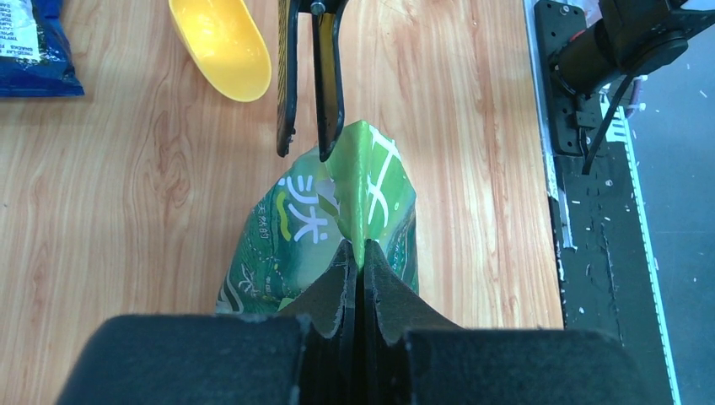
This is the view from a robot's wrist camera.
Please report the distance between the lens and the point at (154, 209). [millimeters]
The camera is separated from the point at (154, 209) by 283 millimeters.
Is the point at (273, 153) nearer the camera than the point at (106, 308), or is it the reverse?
Of the point at (273, 153) and the point at (106, 308), nearest the camera position is the point at (106, 308).
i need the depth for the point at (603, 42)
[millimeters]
In this image, the depth of the point at (603, 42) is roughly 365 millimeters.
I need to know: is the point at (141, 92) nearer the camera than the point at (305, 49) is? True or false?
true
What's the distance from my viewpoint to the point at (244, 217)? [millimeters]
From the viewpoint of this photo, the point at (244, 217) is 300 millimeters away.
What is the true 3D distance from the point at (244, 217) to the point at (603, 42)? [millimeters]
The Euclidean distance from the point at (244, 217) to the point at (603, 42) measures 389 millimeters.
